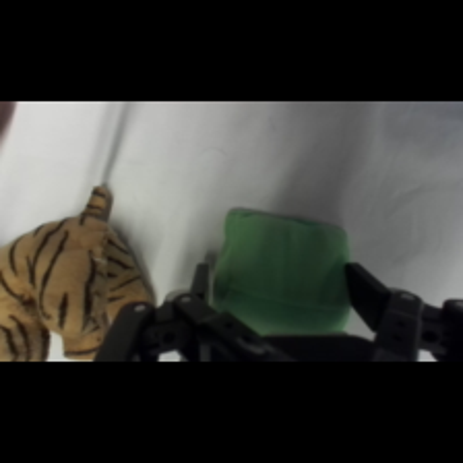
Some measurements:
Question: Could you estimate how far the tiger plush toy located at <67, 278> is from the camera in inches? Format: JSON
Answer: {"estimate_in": 4.7}

